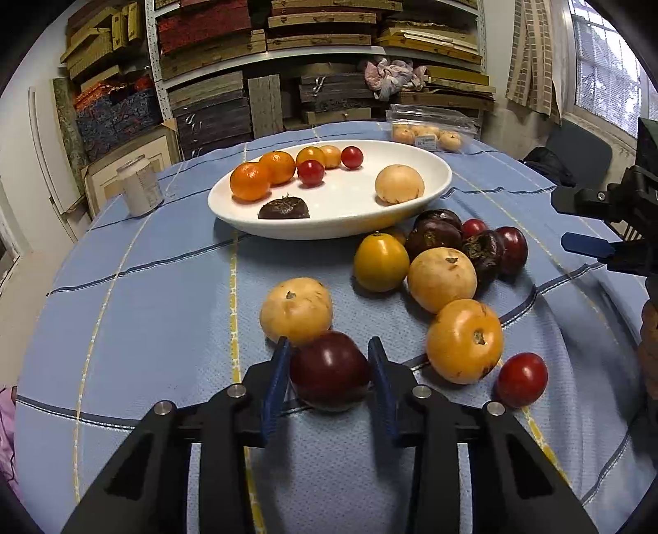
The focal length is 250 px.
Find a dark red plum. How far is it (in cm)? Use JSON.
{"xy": [329, 372], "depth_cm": 10.3}
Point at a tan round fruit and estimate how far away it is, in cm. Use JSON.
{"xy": [295, 311], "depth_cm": 12.7}
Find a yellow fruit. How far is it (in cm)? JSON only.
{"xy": [380, 262], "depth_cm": 15.4}
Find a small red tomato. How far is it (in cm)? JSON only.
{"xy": [521, 378], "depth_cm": 9.6}
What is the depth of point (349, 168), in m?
0.309
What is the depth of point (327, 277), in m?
0.189
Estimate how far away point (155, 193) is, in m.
0.312
